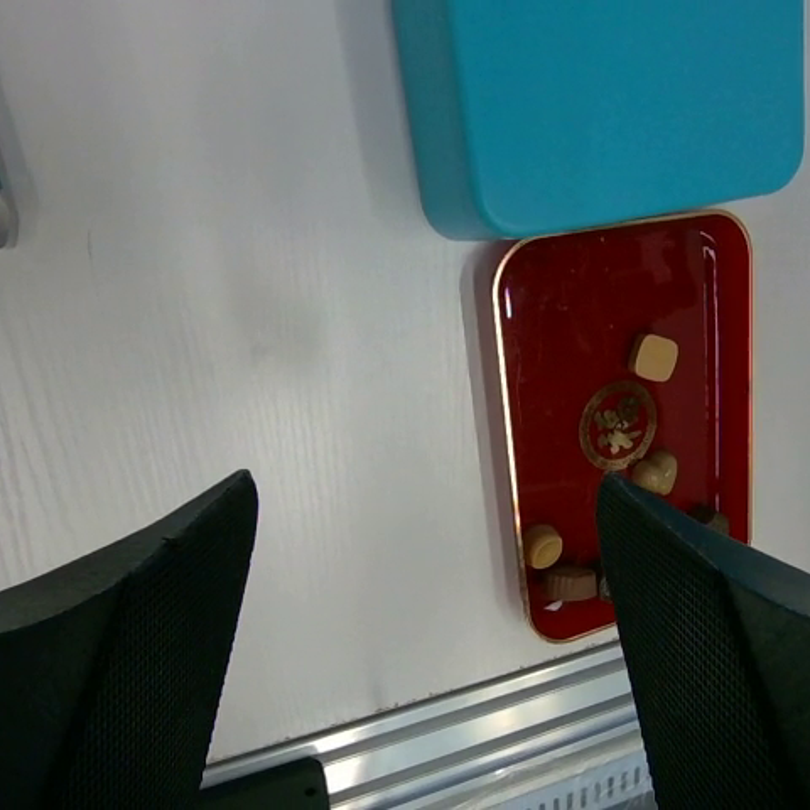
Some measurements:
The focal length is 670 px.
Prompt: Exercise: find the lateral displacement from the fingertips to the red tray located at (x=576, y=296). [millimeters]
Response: Right by 81 mm.

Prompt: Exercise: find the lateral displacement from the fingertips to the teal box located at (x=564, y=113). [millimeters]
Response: Right by 57 mm.

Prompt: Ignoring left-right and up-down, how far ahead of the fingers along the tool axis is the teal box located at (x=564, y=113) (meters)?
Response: 0.192 m.

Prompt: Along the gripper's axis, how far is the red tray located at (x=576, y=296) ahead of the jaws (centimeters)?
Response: 20.2 cm.

